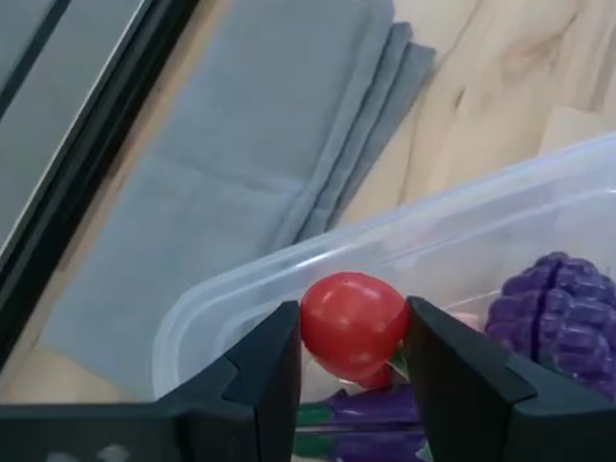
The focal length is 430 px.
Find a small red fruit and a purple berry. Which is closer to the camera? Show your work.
Small red fruit: pixel (350, 324), depth ≈ 10.2 cm
Purple berry: pixel (567, 309), depth ≈ 14.5 cm
Depths: 10.2 < 14.5
Closer to the camera: small red fruit
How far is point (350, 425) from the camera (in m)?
0.166
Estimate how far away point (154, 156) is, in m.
0.246
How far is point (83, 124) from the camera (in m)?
0.260
